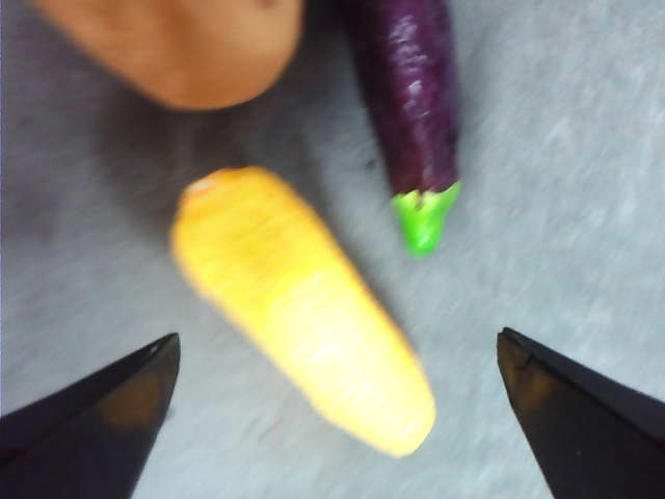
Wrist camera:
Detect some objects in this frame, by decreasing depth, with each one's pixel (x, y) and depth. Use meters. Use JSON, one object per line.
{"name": "purple toy eggplant", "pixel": [403, 50], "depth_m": 0.159}
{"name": "yellow toy vegetable", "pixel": [249, 244], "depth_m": 0.144}
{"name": "orange-brown toy vegetable", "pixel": [184, 54], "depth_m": 0.122}

